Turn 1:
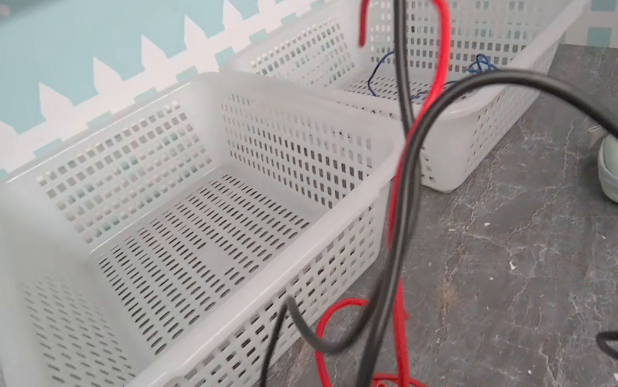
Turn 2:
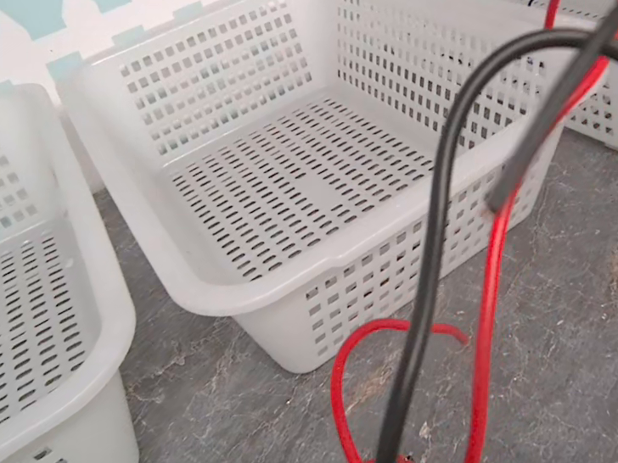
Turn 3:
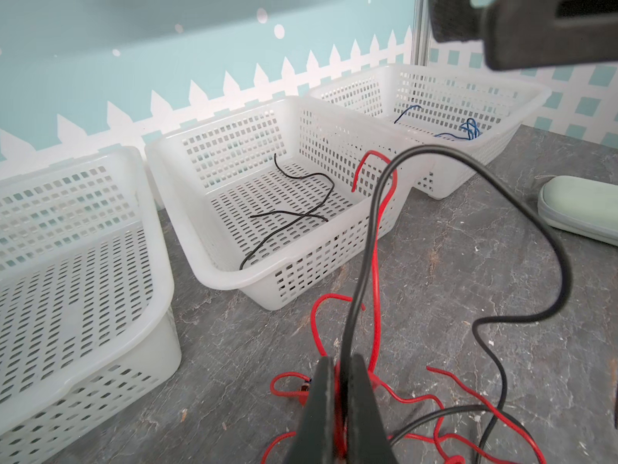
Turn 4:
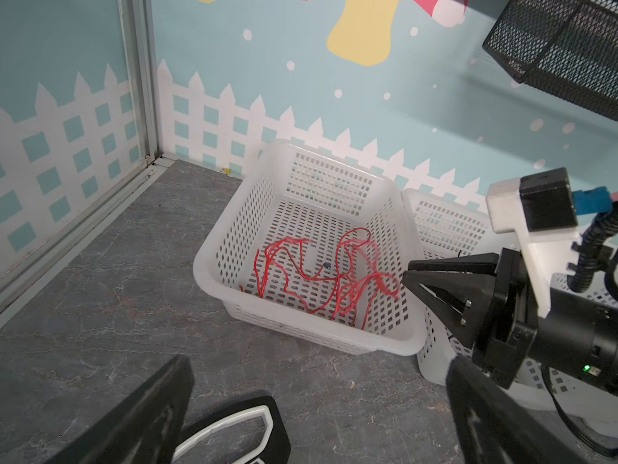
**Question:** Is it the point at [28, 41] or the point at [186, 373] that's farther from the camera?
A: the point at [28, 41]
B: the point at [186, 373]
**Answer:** A: the point at [28, 41]

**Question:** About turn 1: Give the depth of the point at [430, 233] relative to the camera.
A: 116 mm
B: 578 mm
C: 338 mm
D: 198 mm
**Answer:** C: 338 mm

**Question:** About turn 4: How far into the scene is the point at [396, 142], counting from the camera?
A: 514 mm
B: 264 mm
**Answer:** A: 514 mm

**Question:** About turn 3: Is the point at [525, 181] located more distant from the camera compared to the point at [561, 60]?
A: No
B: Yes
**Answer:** B: Yes

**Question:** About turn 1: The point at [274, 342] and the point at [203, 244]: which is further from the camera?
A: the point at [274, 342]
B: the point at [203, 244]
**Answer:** B: the point at [203, 244]

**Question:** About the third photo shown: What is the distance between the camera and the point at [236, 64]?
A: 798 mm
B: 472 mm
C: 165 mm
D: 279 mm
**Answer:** B: 472 mm

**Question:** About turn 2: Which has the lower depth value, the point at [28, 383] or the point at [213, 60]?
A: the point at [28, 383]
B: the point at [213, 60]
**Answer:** A: the point at [28, 383]

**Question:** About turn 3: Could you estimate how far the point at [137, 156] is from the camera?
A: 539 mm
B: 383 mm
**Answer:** B: 383 mm

